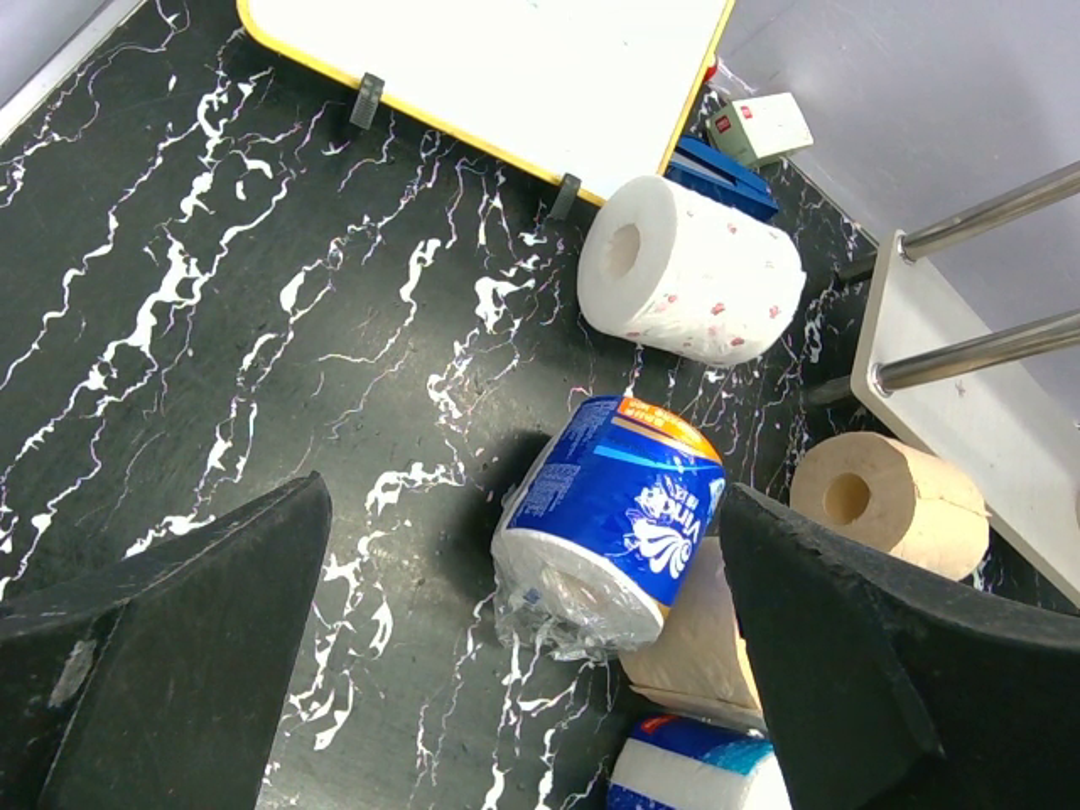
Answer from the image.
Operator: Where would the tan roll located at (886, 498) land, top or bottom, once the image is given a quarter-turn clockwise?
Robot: Bottom.
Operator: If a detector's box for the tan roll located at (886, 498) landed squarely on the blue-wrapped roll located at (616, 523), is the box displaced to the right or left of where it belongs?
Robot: Left.
